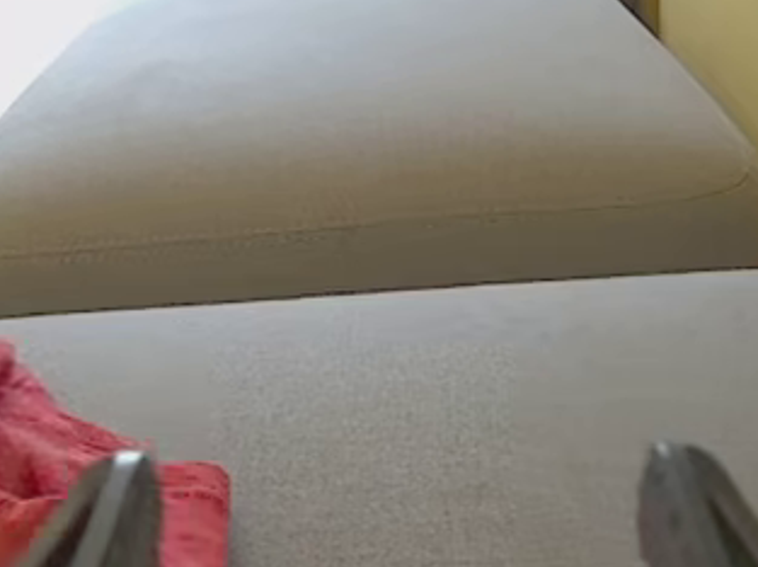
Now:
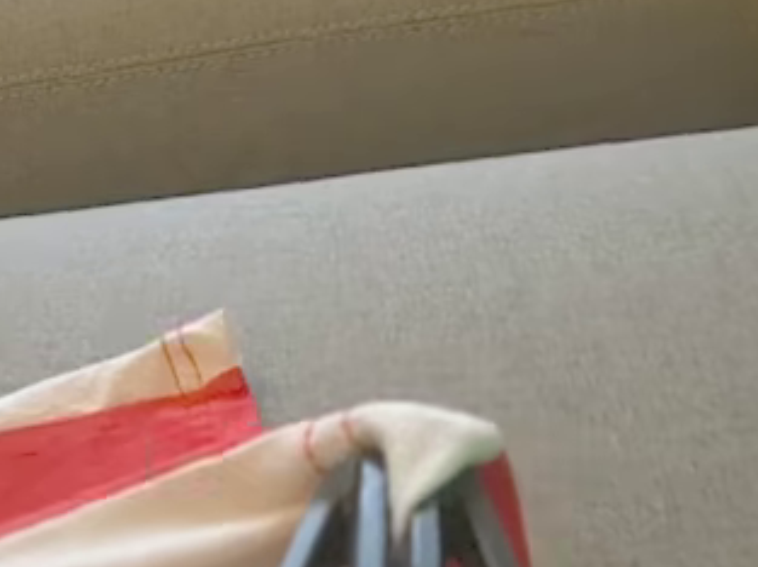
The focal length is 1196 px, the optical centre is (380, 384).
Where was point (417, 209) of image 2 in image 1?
[503, 283]
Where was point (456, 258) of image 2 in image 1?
[534, 303]
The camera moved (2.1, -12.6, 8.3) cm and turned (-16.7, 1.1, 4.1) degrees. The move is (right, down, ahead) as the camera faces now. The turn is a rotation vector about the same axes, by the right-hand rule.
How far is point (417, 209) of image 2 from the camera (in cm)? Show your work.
In image 1: (503, 283)
Lens distortion: small
Without the rotation = (503, 283) rotated by (16.7, -1.1, -4.1) degrees = (467, -96)
Parallax in y = -96 - 209 = -305 px
Pixels from centre = -96 - 384 = -480 px
Depth = (focal length * move down - pixels from centre * move ahead) / parallax = (1196 * (-12.6) - (-480) * 8.3) / (-305) = (-15069.6 - (-3984)) / (-305) = -11085.6 / (-305) = 36.3 cm
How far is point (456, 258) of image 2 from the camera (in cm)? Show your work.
In image 1: (534, 303)
Lens distortion: small
Without the rotation = (534, 303) rotated by (16.7, -1.1, -4.1) degrees = (500, -75)
Parallax in y = -75 - 258 = -333 px
Pixels from centre = -75 - 384 = -459 px
Depth = (focal length * move down - pixels from centre * move ahead) / parallax = (1196 * (-12.6) - (-459) * 8.3) / (-333) = (-15069.6 - (-3809.7)) / (-333) = -11259.9 / (-333) = 33.8 cm
